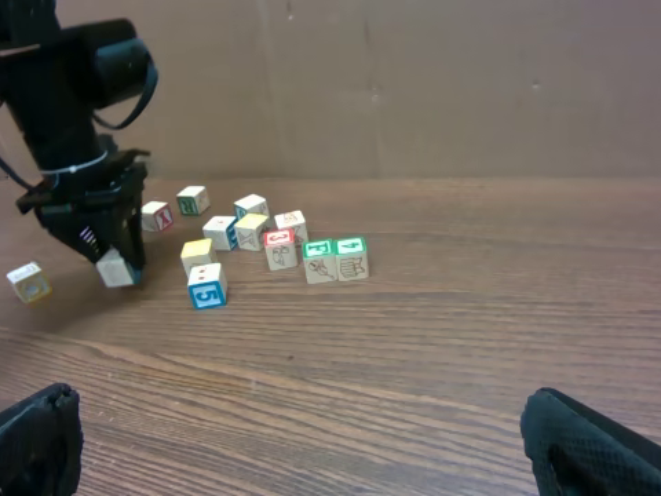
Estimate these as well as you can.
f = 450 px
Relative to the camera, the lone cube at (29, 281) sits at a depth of 18.2 inches.
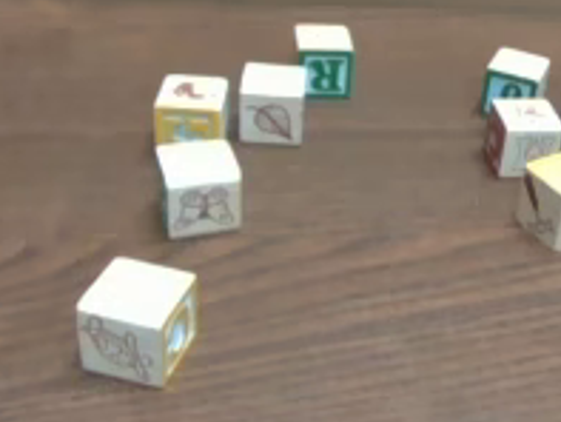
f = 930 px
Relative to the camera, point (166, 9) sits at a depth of 23.7 inches.
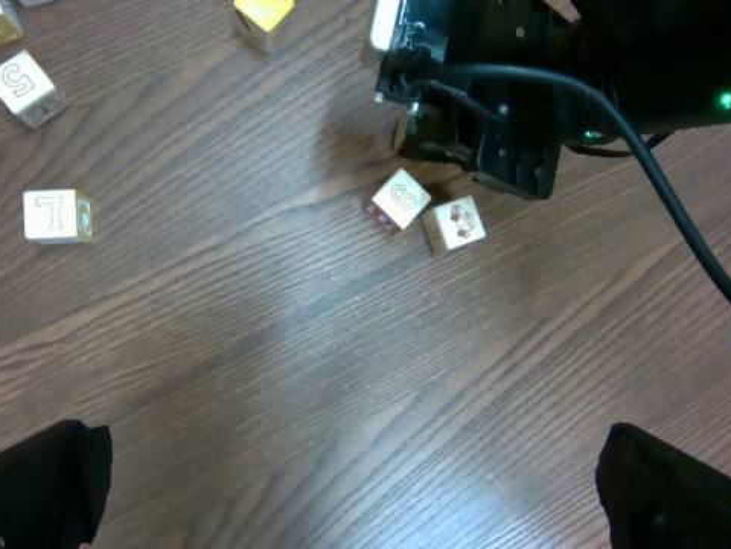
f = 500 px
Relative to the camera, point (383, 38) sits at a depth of 8.9 inches.
